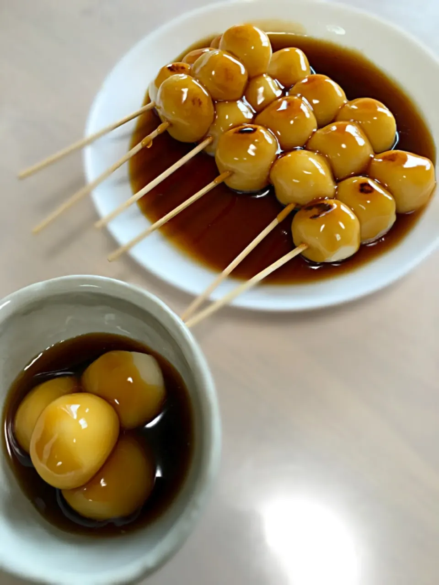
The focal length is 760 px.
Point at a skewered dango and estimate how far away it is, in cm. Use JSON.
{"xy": [185, 108], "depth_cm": 35.1}
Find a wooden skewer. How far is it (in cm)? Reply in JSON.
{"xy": [82, 142], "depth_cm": 34.8}
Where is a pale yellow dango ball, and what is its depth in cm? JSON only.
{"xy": [73, 439], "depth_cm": 24.4}
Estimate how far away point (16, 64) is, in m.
0.407
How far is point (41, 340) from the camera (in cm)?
27.2
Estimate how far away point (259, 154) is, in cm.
34.0
